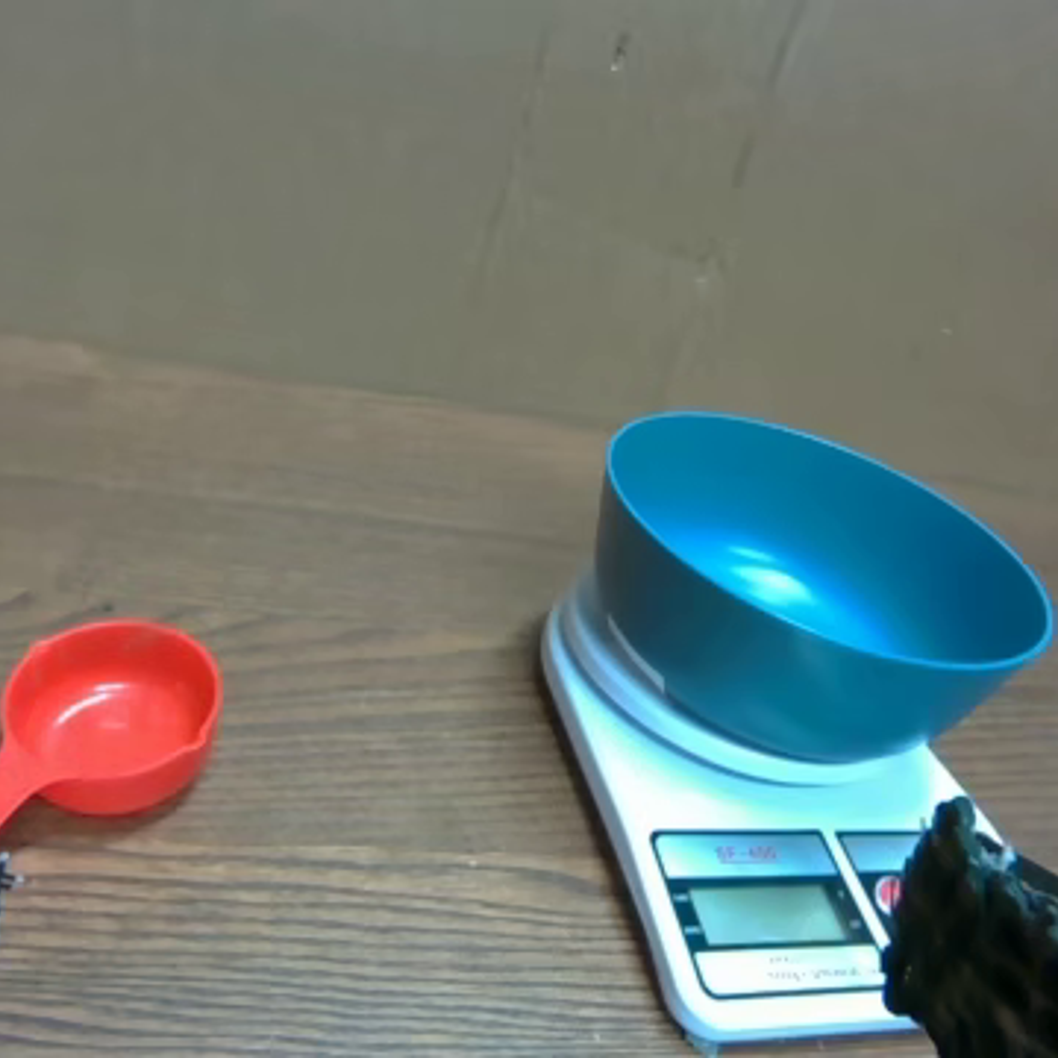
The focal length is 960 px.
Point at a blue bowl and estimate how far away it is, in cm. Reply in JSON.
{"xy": [827, 606], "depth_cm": 42.4}
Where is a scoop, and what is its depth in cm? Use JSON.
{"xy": [116, 686], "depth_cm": 31.6}
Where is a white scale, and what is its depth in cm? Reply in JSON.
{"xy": [762, 839], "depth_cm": 32.0}
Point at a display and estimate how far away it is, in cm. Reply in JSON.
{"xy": [747, 912], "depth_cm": 29.6}
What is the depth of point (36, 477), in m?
0.44
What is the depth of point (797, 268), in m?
0.63
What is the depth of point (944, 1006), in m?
0.09
